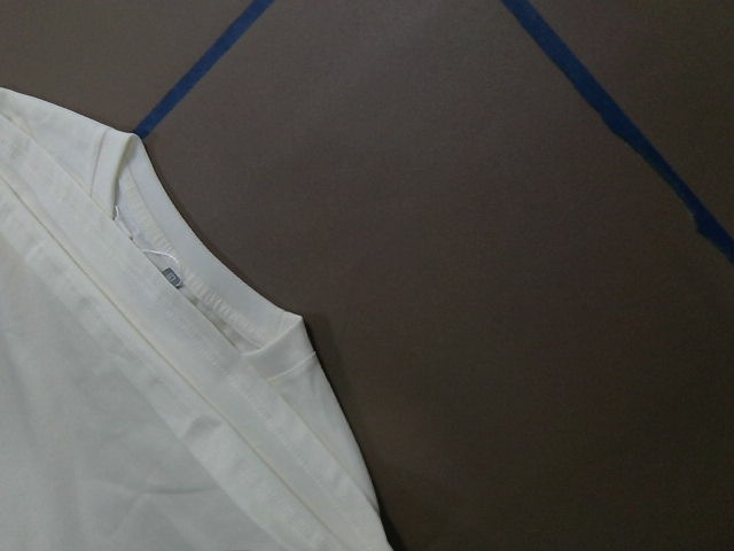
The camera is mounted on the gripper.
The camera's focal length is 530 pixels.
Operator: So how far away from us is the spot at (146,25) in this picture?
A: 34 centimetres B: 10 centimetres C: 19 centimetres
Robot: A
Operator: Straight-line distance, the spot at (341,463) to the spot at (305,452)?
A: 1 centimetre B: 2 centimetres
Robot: B
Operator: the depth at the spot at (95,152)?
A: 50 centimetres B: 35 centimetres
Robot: B
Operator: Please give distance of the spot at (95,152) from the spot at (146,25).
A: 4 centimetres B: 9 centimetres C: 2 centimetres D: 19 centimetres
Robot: B
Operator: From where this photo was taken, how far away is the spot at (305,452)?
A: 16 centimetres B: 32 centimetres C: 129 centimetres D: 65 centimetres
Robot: B
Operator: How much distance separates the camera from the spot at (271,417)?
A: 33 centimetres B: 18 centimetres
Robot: A
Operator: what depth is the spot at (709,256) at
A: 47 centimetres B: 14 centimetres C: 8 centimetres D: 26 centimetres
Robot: D
